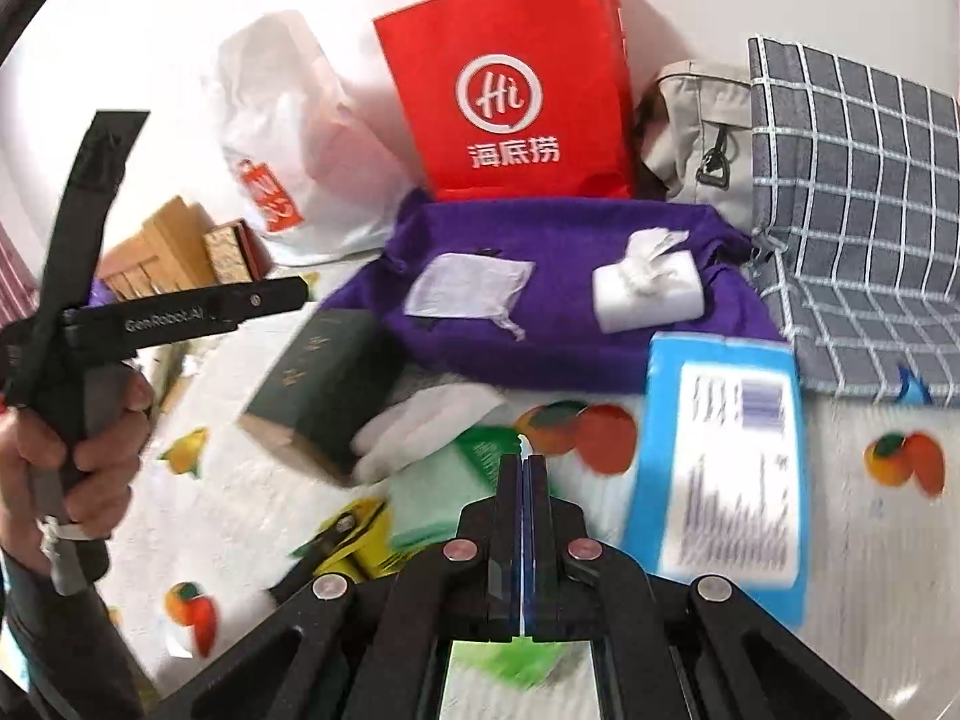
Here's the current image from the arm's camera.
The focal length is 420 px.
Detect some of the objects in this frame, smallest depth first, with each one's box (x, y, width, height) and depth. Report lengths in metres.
1. blue and white box: [621, 332, 188, 295]; 0.166 m
2. green plastic packet: [387, 426, 133, 126]; 0.219 m
3. white cloth: [352, 383, 152, 101]; 0.240 m
4. dark green box: [238, 310, 168, 174]; 0.267 m
5. purple cloth: [322, 190, 458, 203]; 0.273 m
6. white tissue roll: [593, 250, 112, 84]; 0.280 m
7. white plastic bag: [205, 11, 207, 255]; 0.380 m

